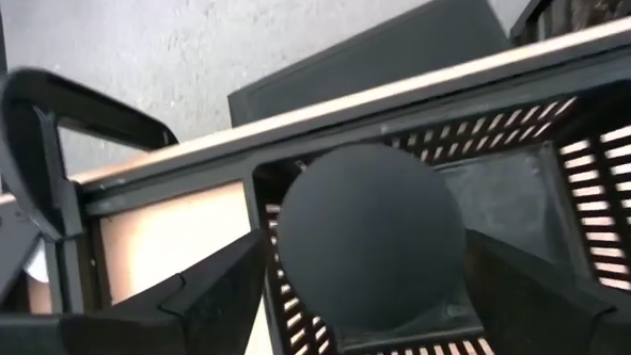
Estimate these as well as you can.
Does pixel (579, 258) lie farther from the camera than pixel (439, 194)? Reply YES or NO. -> YES.
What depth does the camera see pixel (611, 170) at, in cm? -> 13.7
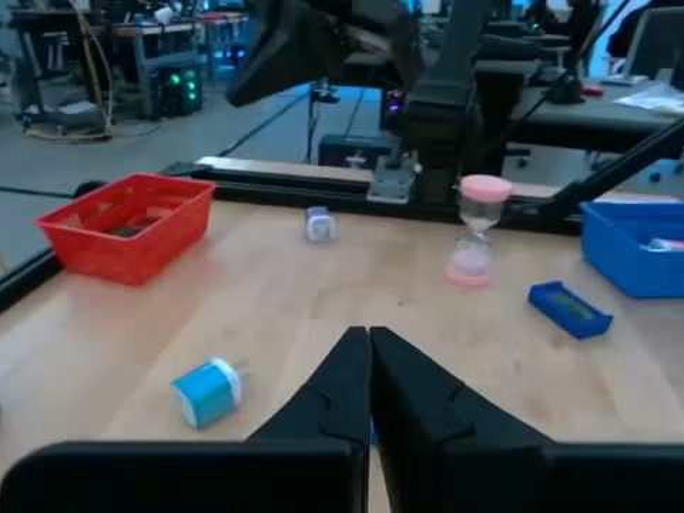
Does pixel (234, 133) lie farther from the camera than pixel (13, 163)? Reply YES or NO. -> YES.
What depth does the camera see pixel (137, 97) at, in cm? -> 419.1
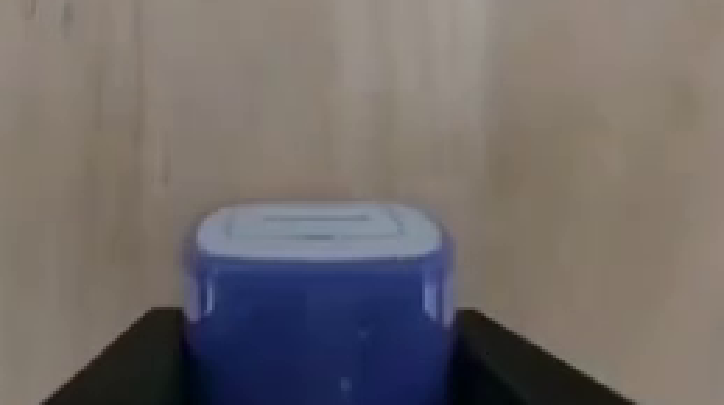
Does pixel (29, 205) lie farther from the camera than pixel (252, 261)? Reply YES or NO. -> YES.
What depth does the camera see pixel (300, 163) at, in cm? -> 12.6
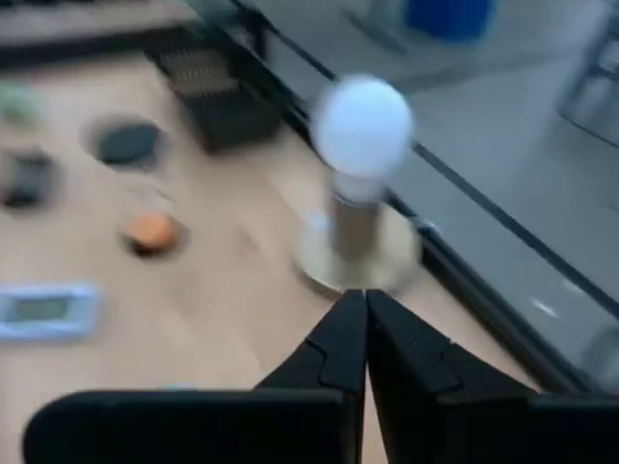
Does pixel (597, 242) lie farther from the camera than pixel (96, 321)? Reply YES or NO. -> YES.
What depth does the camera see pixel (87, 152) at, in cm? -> 42.6
